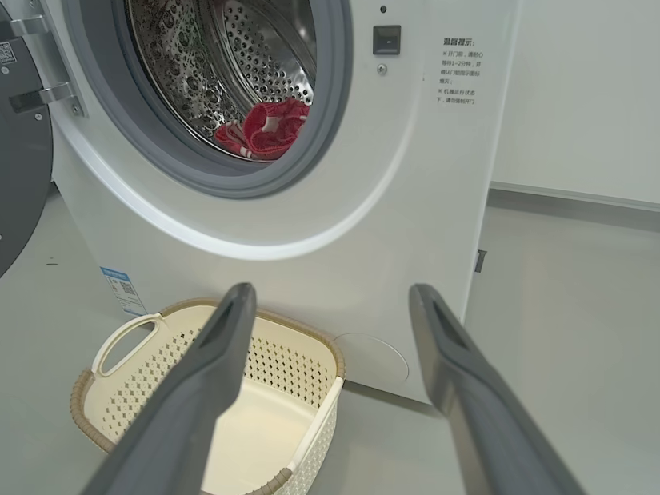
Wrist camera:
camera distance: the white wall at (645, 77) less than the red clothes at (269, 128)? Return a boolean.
false

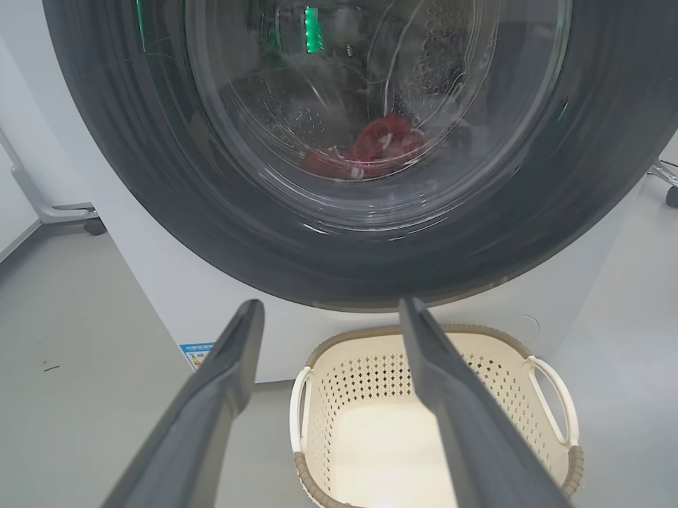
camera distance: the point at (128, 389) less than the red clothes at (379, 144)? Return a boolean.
false

